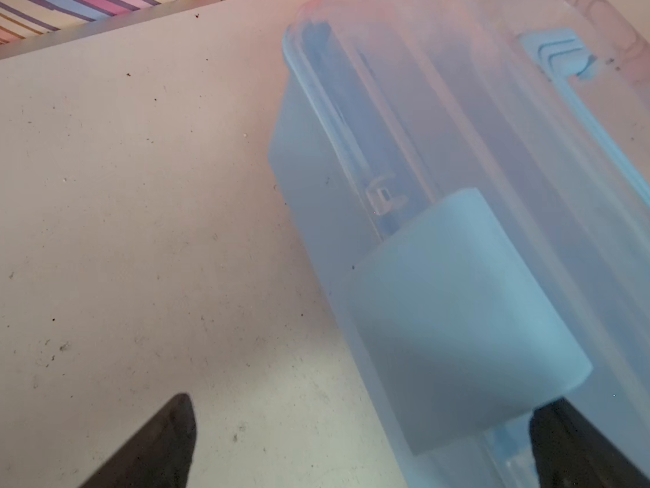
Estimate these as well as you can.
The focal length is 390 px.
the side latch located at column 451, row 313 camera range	10cm
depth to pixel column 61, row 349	24cm
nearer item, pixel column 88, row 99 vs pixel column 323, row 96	pixel column 323, row 96
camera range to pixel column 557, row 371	8cm
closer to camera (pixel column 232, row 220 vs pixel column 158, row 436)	pixel column 158, row 436
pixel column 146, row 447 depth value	8cm
